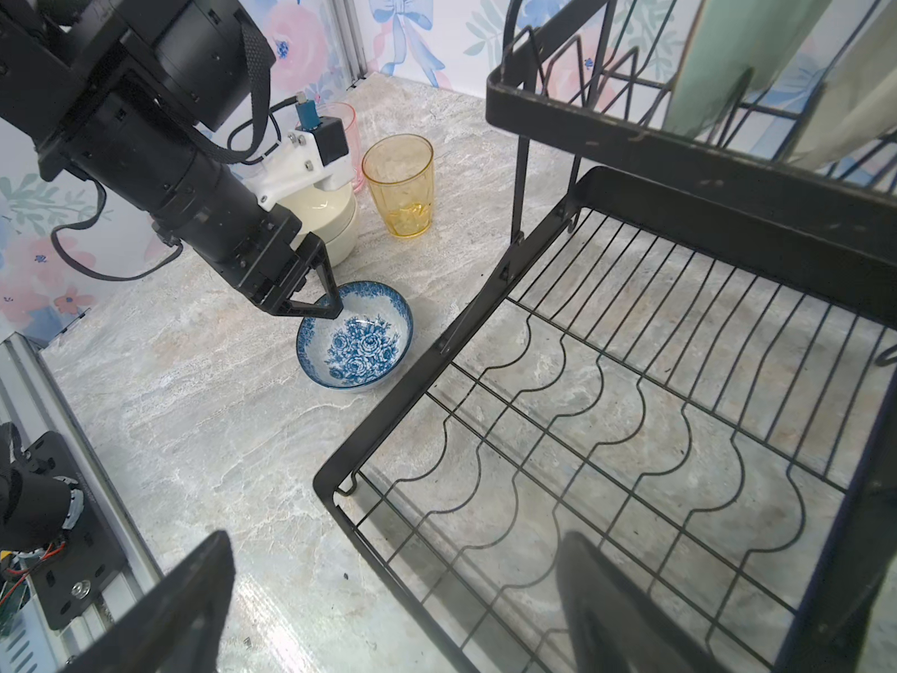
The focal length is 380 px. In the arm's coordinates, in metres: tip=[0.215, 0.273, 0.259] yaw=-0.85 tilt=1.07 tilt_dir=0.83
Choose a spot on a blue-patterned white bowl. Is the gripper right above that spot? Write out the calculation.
Blue-patterned white bowl: at (351, 349)
Where the gripper would land: (449, 589)
Offset right in the image ≈ -0.088 m
Offset up in the image ≈ 0.208 m
Image right, in the arm's axes = (cos(yaw), sin(yaw)) = (cos(-0.85), sin(-0.85)) = (0.660, -0.751)
Image up, in the arm's axes = (-sin(yaw), cos(yaw)) = (0.751, 0.660)
Move = offset right × image right + offset up × image up = -0.088 × (0.660, -0.751) + 0.208 × (0.751, 0.660) = (0.098, 0.203) m
New position = tip + move = (0.215, 0.273) + (0.098, 0.203) = (0.313, 0.476) m
Length of the move = √(0.098² + 0.203²) = 0.225 m
Lined up (within 0.02 m)? 0.225 ≥ 0.02, so no
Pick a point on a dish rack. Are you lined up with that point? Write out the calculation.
Dish rack: at (680, 391)
Where the gripper would land: (449, 589)
Offset right in the image ≈ 0.210 m
Offset up in the image ≈ 0.133 m
Image right, in the arm's axes = (cos(yaw), sin(yaw)) = (cos(-0.85), sin(-0.85)) = (0.660, -0.751)
Image up, in the arm's axes = (-sin(yaw), cos(yaw)) = (0.751, 0.660)
Move = offset right × image right + offset up × image up = 0.210 × (0.660, -0.751) + 0.133 × (0.751, 0.660) = (0.238, -0.070) m
New position = tip + move = (0.215, 0.273) + (0.238, -0.070) = (0.453, 0.203) m
Length of the move = √(0.238² + (-0.070)²) = 0.248 m
Lined up (within 0.02 m)? 0.248 ≥ 0.02, so no
